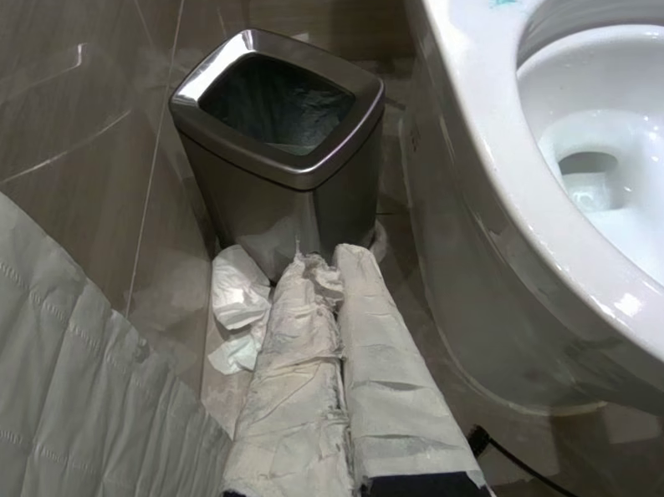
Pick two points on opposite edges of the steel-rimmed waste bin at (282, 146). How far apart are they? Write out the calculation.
Real size ≈ 24.2 cm
Endpoints: (196, 178), (383, 109)
Apparent size = √((383 - 196)² + (178 - 109)²) = 199 px
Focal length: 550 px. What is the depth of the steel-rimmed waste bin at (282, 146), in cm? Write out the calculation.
Depth = focal length × real size / apparent size = 550 × 24.2 / 199 = 66.9 cm
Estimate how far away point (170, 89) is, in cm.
70.6
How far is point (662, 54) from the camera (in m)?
0.532
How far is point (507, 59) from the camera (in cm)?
45.0
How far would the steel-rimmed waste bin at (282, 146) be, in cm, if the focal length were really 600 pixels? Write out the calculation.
Depth = focal length × real size / apparent size = 600 × 24.2 / 199 = 73.0 cm
